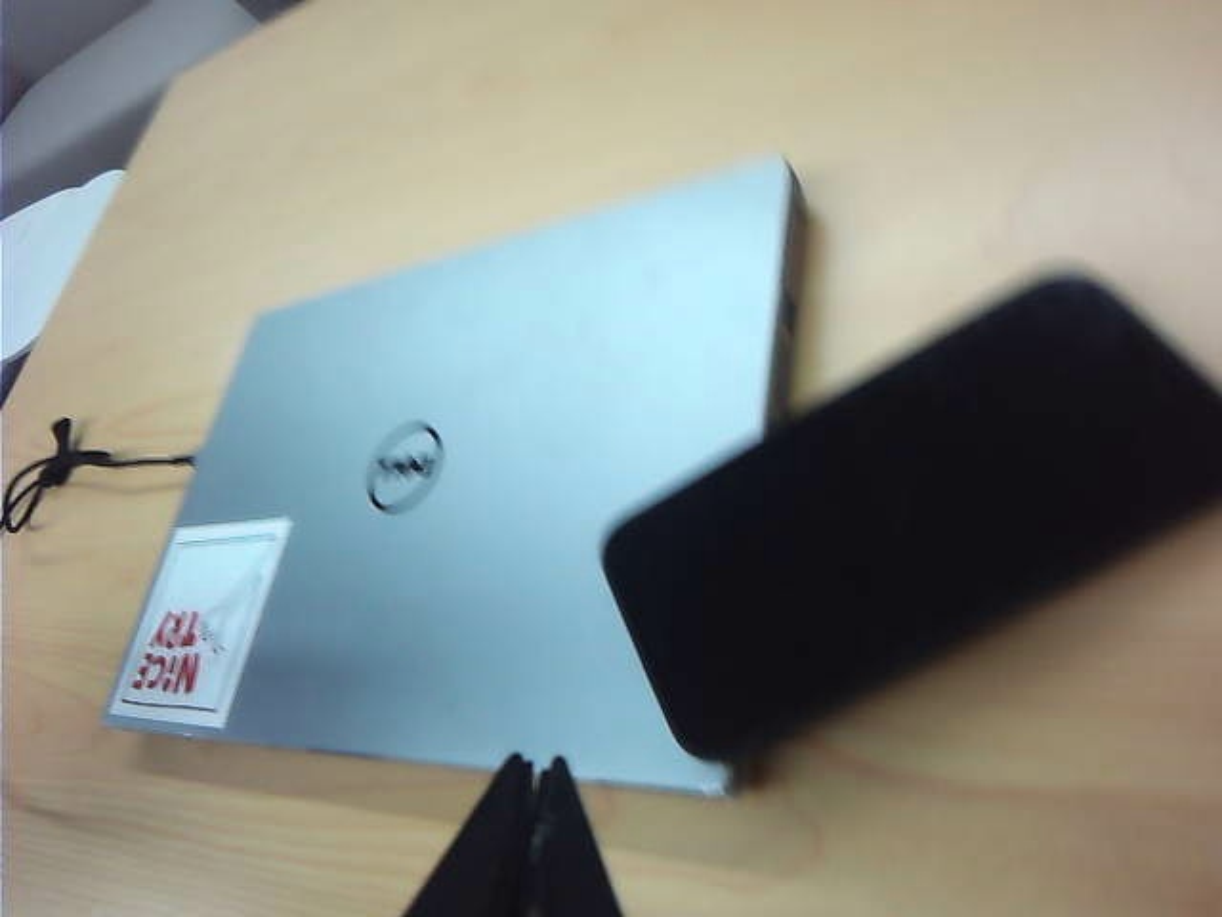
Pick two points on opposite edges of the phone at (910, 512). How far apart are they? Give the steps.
Physical span ≈ 16.2 cm
Edge pixels: (644, 665), (1179, 359)
Span in pixels = √((1179 − 644)² + (665 − 359)²) = 616 px
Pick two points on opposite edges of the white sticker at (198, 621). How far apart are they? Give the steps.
Physical span ≈ 8.9 cm
Edge pixels: (166, 719), (231, 523)
Span in pixels = √((231 − 166)² + (719 − 523)²) = 206 px
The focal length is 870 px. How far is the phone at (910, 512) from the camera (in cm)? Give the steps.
Distance = focal length × physical span ÷ span in pixels = 870 × 16.2 ÷ 616 = 22.9 cm
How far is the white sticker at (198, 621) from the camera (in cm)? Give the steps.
Distance = focal length × physical span ÷ span in pixels = 870 × 8.9 ÷ 206 = 37.6 cm
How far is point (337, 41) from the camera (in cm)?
68.2
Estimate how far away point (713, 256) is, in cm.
31.9
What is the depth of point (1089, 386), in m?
0.234
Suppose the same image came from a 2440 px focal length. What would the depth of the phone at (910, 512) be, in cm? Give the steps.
Distance = focal length × physical span ÷ span in pixels = 2440 × 16.2 ÷ 616 = 64.2 cm
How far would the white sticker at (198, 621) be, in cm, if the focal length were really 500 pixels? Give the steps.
Distance = focal length × physical span ÷ span in pixels = 500 × 8.9 ÷ 206 = 21.6 cm
